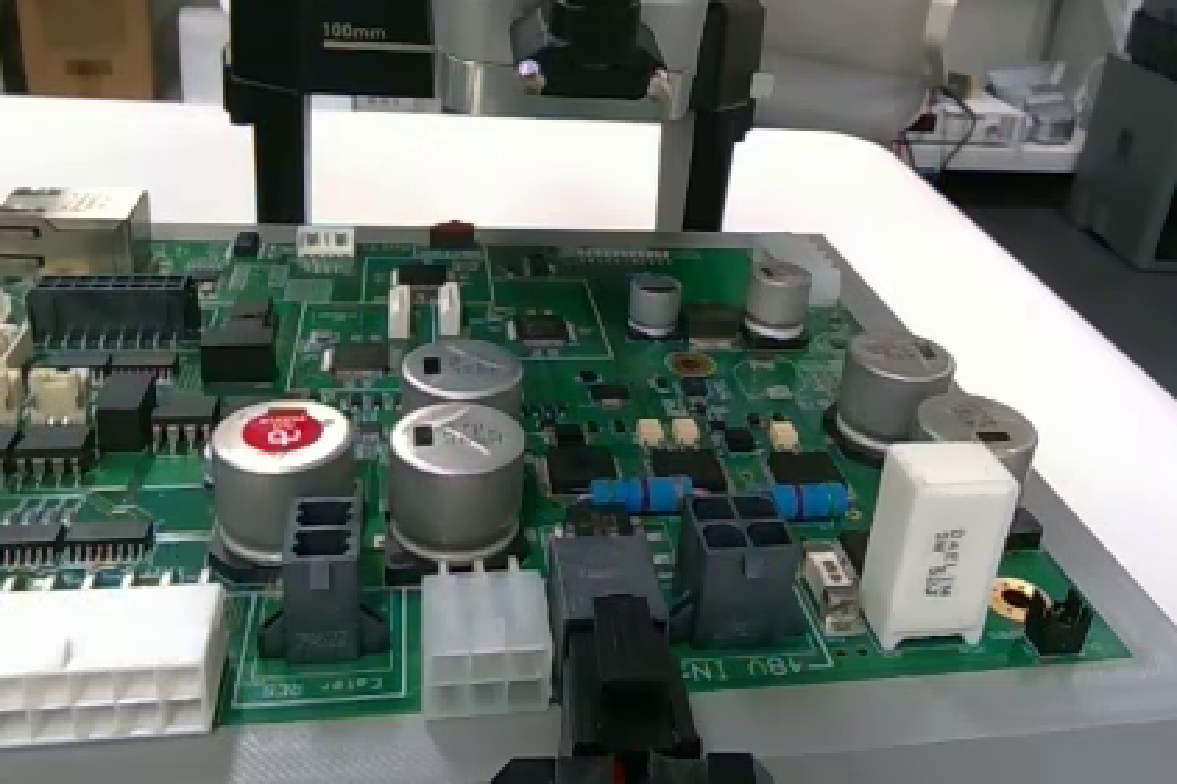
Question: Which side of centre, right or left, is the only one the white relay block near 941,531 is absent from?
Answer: Left.

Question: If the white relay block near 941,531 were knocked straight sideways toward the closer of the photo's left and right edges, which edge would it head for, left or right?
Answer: Right.

